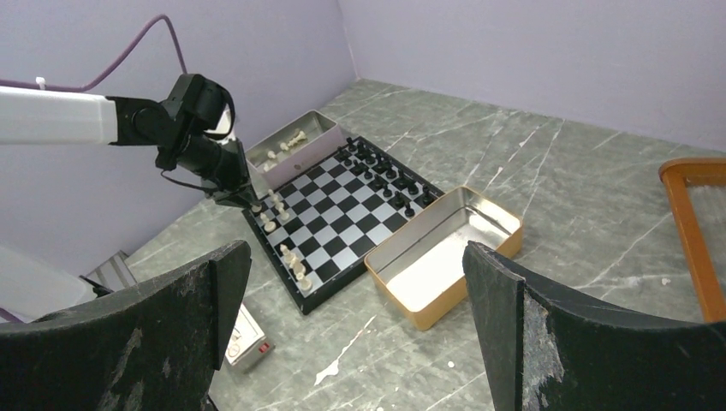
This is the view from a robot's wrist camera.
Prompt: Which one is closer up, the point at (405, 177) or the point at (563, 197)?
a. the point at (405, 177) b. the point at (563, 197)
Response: b. the point at (563, 197)

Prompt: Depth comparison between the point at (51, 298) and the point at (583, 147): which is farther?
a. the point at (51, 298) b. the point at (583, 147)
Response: b. the point at (583, 147)

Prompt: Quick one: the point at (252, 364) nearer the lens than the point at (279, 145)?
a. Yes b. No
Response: a. Yes

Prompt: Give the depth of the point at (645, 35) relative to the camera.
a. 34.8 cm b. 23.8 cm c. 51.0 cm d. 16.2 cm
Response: c. 51.0 cm

